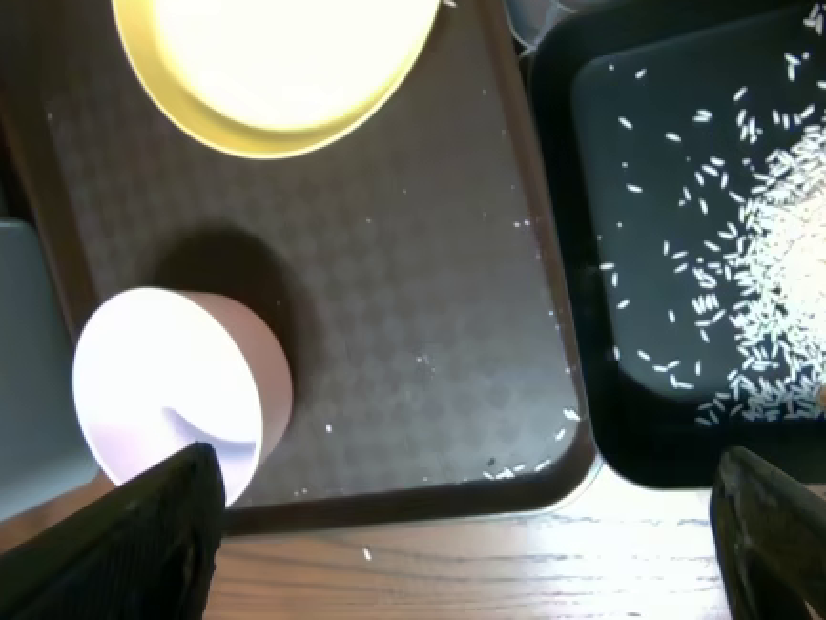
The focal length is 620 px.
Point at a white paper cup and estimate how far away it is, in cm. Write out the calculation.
Location: (184, 374)
Opposite edges: (74, 371), (289, 412)
Size in the image = √((289 - 74)² + (412 - 371)²) = 219 px
Actual size ≈ 12.1 cm
Distance = focal length · actual size / size in the image = 620 · 12.1 / 219 = 34.3 cm
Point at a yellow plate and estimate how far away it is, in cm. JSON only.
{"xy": [271, 20], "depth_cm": 31.0}
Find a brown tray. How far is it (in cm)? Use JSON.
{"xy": [378, 239], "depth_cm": 30.9}
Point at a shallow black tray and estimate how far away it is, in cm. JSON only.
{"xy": [704, 31], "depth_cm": 24.8}
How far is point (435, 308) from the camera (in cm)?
30.4
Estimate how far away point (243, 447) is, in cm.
34.3
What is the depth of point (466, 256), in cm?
29.6
